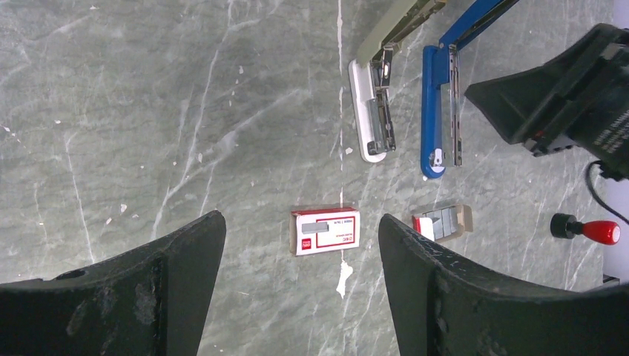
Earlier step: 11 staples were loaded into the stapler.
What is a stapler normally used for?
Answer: Fastening sheets of paper together
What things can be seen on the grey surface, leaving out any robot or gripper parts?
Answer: Two open staplers, two small boxes, a red-and-black knobbed object
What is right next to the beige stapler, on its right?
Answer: The blue stapler is just to the right of the beige one.
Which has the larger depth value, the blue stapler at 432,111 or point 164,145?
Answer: The blue stapler at 432,111.
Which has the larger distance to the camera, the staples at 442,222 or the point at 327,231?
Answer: The staples.
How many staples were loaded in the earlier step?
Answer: In the earlier step, 11 staples were loaded.
